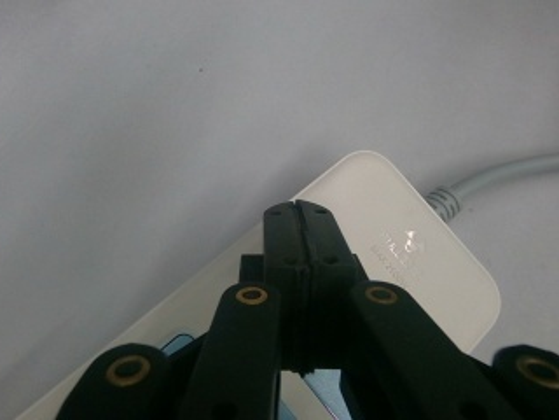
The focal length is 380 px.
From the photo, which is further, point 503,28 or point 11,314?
point 503,28

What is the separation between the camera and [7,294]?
0.122 meters

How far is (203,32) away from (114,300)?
11.4 centimetres

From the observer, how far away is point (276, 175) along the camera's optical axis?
150mm

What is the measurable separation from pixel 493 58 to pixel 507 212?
0.076 metres

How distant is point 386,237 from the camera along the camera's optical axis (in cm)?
12.0

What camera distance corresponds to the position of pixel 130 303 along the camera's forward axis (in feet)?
0.421

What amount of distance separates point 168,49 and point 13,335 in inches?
4.75

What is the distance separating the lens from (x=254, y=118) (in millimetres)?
154

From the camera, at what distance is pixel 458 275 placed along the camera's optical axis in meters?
0.121

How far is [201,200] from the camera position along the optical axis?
14.2 centimetres

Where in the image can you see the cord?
[521, 170]

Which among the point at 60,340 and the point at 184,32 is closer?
the point at 60,340

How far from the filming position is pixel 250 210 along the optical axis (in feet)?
0.474

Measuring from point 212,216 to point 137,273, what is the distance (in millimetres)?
34

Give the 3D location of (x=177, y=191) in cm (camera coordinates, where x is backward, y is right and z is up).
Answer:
(-14.1, -3.9, 0.7)

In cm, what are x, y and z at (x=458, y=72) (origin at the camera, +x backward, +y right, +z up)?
(-18.0, 8.3, 6.4)

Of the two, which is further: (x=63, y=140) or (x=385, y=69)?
(x=385, y=69)
